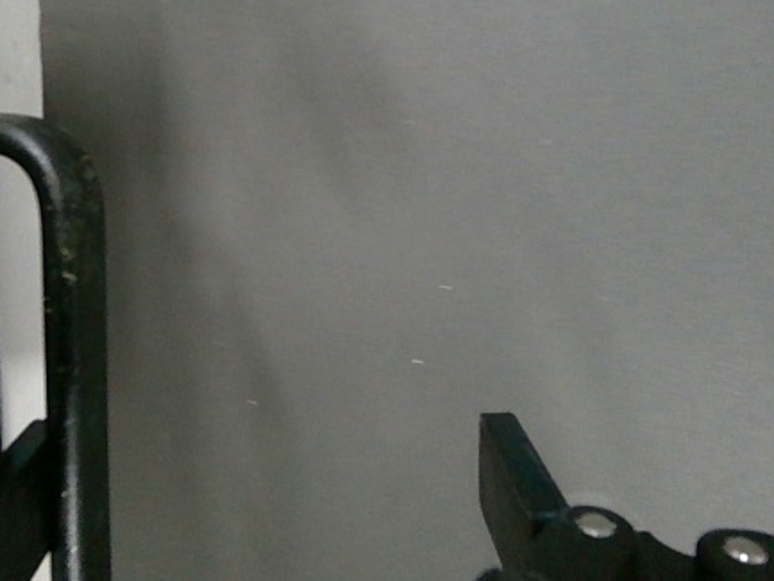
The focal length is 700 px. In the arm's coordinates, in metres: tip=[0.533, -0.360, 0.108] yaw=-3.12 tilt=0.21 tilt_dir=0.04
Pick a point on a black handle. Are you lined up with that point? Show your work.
Black handle: pixel (68, 353)
Going straight down, the gripper lands at: (361, 325)
Offset right in the image ≈ -0.025 m
Offset up in the image ≈ 0.040 m (measured parallel to the ground, though from here the point appears below the landing spot)
Image right, in the arm's axes = (cos(yaw), sin(yaw)) = (cos(-3.12), sin(-3.12)) = (-1.000, -0.022)
Image up, in the arm's axes = (-sin(yaw), cos(yaw)) = (0.022, -1.000)
Move = offset right × image right + offset up × image up = -0.025 × (-1.000, -0.022) + 0.040 × (0.022, -1.000) = (0.026, -0.039) m
Goal = tip + move = (0.533, -0.360) + (0.026, -0.039) = (0.559, -0.399) m
Length of the move = √(0.026² + (-0.039)²) = 0.047 m
Lined up (within 0.02 m)? 0.047 ≥ 0.02, so no
